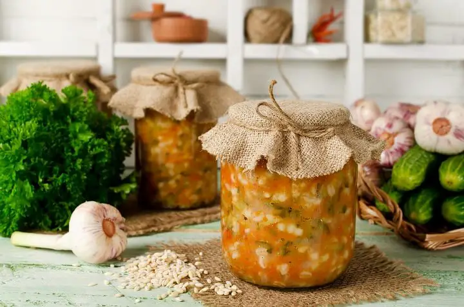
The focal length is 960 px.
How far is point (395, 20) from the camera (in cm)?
103.9
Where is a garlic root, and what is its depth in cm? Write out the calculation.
Position in the image: (84, 235)
Endpoints: (12, 242), (124, 228)
Size in pixels = √((124 − 12)² + (242 − 228)²) = 113 px
Physical size ≈ 8.6 cm
Distance = focal length × physical size ÷ size in pixels = 960 × 8.6 ÷ 113 = 73.1 cm
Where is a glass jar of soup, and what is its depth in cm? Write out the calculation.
Position in the image: (289, 189)
Endpoints: (287, 286), (291, 102)
Size in pixels = √((291 − 287)² + (286 − 102)²) = 184 px
Physical size ≈ 12.4 cm
Distance = focal length × physical size ÷ size in pixels = 960 × 12.4 ÷ 184 = 64.7 cm
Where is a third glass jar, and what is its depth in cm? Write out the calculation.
Position in the image: (174, 133)
Endpoints: (173, 68), (176, 208)
Size in pixels = √((176 − 173)² + (208 − 68)²) = 140 px
Physical size ≈ 12.5 cm
Distance = focal length × physical size ÷ size in pixels = 960 × 12.5 ÷ 140 = 85.7 cm
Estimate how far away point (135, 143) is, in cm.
88.3
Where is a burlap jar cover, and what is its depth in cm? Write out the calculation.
Position in the image: (291, 137)
Endpoints: (201, 136), (383, 144)
Size in pixels = √((383 − 201)² + (144 − 136)²) = 182 px
Physical size ≈ 12.2 cm
Distance = focal length × physical size ÷ size in pixels = 960 × 12.2 ÷ 182 = 64.4 cm
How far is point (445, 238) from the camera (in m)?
0.74
